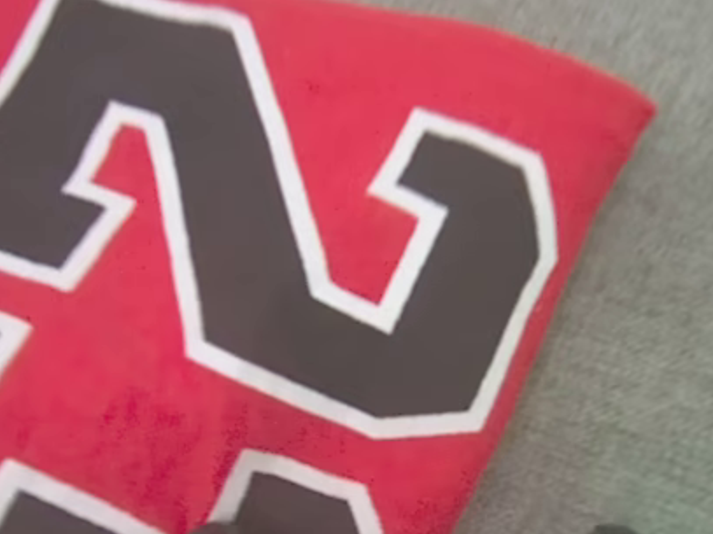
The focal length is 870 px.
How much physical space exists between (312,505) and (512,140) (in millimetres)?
50

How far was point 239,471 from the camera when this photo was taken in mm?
96

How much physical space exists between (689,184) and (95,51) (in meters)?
0.083

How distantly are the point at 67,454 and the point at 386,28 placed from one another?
0.065 meters

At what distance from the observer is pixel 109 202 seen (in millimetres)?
109

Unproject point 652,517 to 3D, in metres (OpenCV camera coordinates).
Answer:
(0.037, 0.032, 0.104)

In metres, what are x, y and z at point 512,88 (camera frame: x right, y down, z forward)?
(0.020, -0.022, 0.111)

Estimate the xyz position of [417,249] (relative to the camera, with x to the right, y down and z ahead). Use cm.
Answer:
(0.7, -0.2, 10.3)

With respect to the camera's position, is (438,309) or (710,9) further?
(710,9)

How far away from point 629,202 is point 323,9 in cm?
4.9

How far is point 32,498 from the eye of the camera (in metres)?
0.094

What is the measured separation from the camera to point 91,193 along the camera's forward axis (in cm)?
11.0

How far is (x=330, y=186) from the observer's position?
0.107 m

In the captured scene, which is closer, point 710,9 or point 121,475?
point 121,475

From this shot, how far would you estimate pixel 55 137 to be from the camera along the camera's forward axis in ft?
0.377

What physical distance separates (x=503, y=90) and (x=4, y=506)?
0.250ft

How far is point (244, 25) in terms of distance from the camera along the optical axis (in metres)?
0.118

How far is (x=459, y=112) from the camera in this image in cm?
10.9

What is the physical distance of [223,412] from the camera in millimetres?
98

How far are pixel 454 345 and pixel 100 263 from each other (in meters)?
0.043
